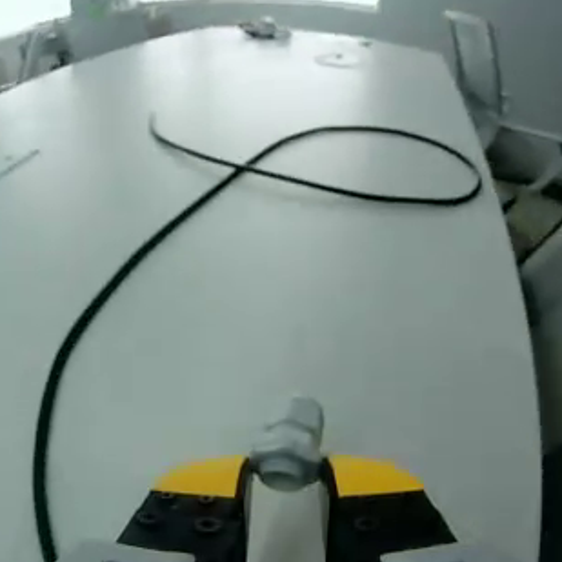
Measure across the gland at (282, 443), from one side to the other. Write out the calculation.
True size ≈ 2.1 cm
Edge pixels: (253, 443), (321, 443)
Size in pixels = 321 − 253 = 68 px
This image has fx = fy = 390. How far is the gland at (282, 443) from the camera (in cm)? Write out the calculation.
Distance from the camera = focal length × true size / size in pixels = 390 × 2.1 / 68 = 12.0 cm
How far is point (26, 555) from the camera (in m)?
0.113
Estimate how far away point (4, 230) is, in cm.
29.2
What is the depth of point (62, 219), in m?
0.303
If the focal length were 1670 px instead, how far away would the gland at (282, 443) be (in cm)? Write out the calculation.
Distance from the camera = focal length × true size / size in pixels = 1670 × 2.1 / 68 = 51.6 cm
